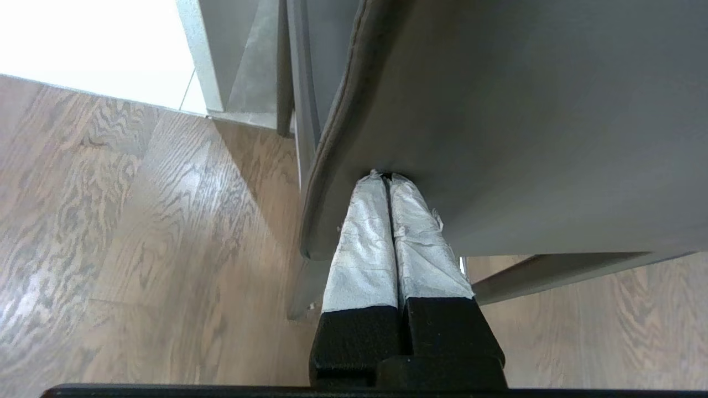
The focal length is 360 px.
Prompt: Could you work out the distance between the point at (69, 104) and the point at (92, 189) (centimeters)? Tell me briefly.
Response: Somewhere around 21.6 cm.

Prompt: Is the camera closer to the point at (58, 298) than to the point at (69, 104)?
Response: Yes

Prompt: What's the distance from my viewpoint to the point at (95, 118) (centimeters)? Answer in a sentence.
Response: I'd say 79.4 cm.

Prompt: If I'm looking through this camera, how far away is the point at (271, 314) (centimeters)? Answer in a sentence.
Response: The depth is 73.0 cm.

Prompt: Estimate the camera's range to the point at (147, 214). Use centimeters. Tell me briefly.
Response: About 74.7 cm from the camera.

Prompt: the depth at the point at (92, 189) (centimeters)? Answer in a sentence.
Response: The camera is 74.3 cm from the point at (92, 189).

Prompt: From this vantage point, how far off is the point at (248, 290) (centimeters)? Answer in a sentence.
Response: The camera is 73.7 cm from the point at (248, 290).

